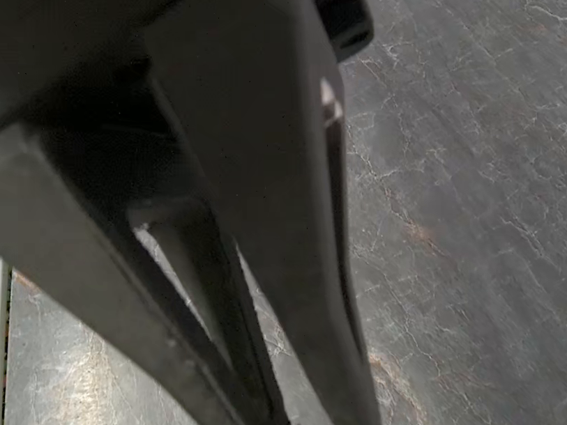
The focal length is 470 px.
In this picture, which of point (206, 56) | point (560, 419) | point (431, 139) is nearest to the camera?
point (206, 56)

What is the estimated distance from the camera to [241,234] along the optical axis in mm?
73

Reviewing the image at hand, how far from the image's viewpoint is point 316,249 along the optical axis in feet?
0.242

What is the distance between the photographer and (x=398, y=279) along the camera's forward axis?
376mm

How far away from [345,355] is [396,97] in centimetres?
43.3

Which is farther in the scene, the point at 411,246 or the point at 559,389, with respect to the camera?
the point at 411,246

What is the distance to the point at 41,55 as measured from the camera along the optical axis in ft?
0.222

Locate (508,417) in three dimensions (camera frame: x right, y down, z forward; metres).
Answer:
(0.156, 0.135, 0.319)

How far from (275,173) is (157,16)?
2.5 centimetres

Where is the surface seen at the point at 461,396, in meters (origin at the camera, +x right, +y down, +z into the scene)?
(0.126, 0.124, 0.326)

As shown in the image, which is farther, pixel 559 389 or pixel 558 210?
pixel 558 210

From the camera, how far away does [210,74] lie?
6.6 centimetres

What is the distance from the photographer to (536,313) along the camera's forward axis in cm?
35.9

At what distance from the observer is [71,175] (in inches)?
2.88

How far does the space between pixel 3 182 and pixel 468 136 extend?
442mm

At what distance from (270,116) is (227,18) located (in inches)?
0.51

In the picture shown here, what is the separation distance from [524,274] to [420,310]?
9.0cm

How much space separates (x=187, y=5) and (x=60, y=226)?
0.121ft

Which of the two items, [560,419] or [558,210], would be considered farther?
[558,210]

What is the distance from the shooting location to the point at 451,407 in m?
0.322

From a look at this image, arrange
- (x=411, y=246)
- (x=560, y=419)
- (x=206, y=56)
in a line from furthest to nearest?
1. (x=411, y=246)
2. (x=560, y=419)
3. (x=206, y=56)

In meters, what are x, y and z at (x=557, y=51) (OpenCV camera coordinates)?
(0.281, -0.151, 0.512)

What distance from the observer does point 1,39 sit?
0.069 meters
